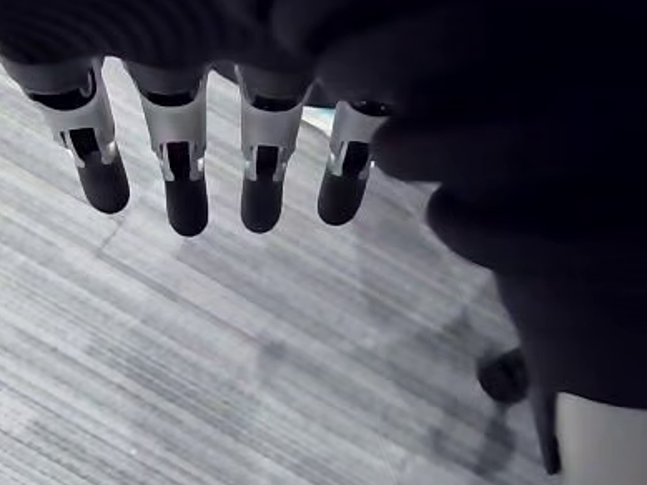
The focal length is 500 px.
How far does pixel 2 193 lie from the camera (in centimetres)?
63.3

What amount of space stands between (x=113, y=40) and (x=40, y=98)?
0.103ft

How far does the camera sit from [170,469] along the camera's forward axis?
540 millimetres

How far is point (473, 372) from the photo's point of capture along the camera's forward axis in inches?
28.21

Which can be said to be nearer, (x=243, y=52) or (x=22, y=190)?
(x=243, y=52)

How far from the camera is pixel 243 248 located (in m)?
0.702

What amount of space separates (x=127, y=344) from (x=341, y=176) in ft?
1.759

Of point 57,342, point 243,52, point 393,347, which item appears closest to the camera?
point 243,52

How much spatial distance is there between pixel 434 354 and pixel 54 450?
0.502 meters

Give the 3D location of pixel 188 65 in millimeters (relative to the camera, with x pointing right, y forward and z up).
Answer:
(-20, 74, 25)

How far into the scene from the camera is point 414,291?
0.755m

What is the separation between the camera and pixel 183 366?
1.964 feet

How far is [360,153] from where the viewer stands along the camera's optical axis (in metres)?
0.123

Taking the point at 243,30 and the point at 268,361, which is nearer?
the point at 243,30

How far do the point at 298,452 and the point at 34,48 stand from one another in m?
0.596

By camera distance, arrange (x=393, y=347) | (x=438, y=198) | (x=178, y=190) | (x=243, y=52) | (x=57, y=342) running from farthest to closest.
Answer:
(x=393, y=347) → (x=57, y=342) → (x=178, y=190) → (x=243, y=52) → (x=438, y=198)

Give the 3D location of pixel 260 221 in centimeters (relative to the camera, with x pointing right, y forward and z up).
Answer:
(-2.3, 18.0, 0.7)

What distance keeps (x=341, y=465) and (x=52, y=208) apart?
50.1cm

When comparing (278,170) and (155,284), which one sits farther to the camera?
(155,284)

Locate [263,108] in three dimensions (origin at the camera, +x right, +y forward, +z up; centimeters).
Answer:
(-1.3, 11.4, 2.9)

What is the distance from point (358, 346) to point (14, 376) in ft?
1.403

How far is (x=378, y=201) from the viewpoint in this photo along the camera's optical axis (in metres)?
0.816

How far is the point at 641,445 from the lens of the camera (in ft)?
0.203
